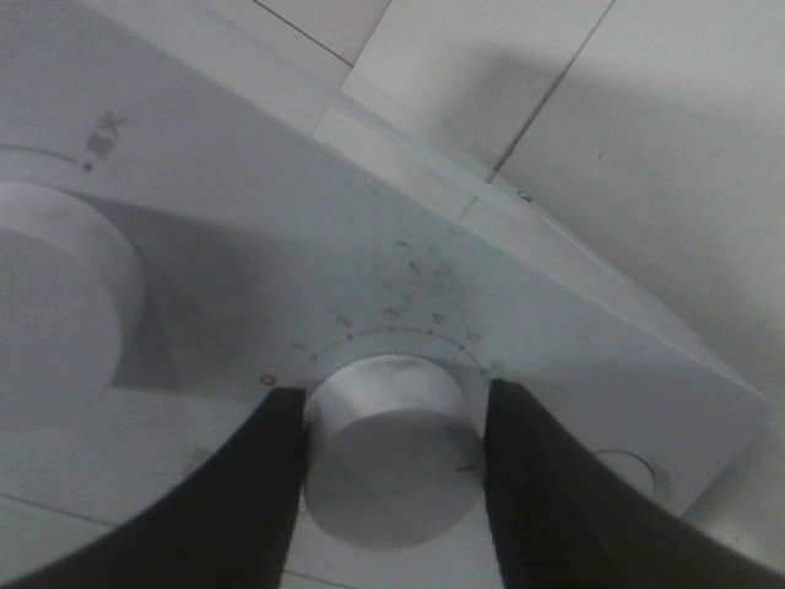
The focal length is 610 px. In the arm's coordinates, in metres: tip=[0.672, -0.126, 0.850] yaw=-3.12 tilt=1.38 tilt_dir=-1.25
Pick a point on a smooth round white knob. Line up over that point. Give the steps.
Smooth round white knob: at (390, 473)
Going straight down, the gripper lands at: (393, 429)
Gap right in the image ≈ 0.001 m
Gap up in the image ≈ -0.009 m
Image right, in the arm's axes = (cos(yaw), sin(yaw)) = (cos(-3.12), sin(-3.12)) = (-1.000, -0.022)
Image up, in the arm's axes = (-sin(yaw), cos(yaw)) = (0.022, -1.000)
Move = gap right * image right + gap up * image up = 0.001 * (-1.000, -0.022) + (-0.009) * (0.022, -1.000) = (-0.001, 0.009) m
New position = tip + move = (0.672, -0.126) + (-0.001, 0.009) = (0.671, -0.117) m
Distance to move = sqrt((-0.001)^2 + 0.009^2) = 0.009 m
Lined up before the move (within 0.02 m)? 0.009 < 0.02, so yes
